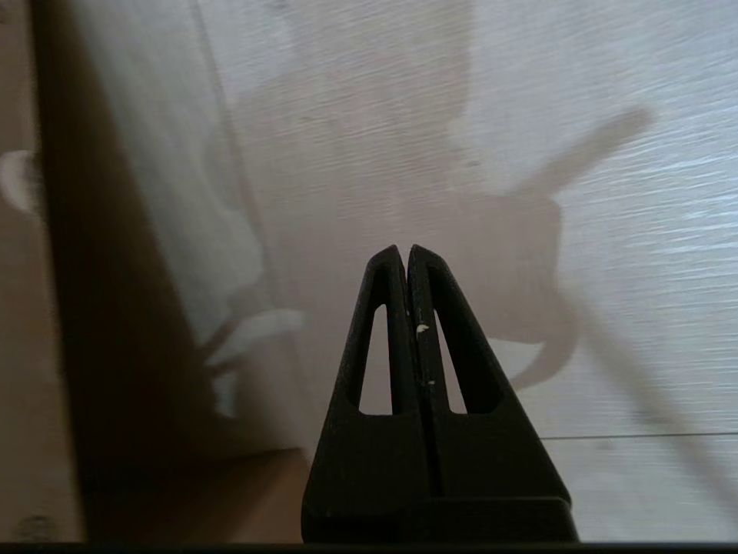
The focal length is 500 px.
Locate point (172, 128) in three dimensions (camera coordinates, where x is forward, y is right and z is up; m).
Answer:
(0.213, -0.086, 0.065)

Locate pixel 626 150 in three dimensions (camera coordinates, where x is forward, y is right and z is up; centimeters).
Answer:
(16.3, 8.4, 4.2)

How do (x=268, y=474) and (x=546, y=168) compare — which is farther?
(x=268, y=474)

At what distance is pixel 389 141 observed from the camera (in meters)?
0.183

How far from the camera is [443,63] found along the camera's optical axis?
0.555ft

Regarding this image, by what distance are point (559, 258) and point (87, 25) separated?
0.219 metres

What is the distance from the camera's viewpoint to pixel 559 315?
185mm

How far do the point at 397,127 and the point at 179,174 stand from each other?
0.338ft

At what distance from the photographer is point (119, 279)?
251mm

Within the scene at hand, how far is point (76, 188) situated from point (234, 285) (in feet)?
0.325

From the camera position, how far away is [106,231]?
24.4 cm

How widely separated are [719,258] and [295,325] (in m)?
0.161

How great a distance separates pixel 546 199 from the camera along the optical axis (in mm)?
175

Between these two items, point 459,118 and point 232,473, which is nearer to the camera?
point 459,118

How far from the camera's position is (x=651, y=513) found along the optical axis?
7.66 inches

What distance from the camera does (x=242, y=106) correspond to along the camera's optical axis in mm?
198

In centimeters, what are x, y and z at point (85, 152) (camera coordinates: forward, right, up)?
(23.4, -13.6, 5.9)

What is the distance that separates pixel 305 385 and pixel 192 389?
0.224 ft

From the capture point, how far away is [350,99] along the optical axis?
18.2 cm

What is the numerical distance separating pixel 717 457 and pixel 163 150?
25.5cm
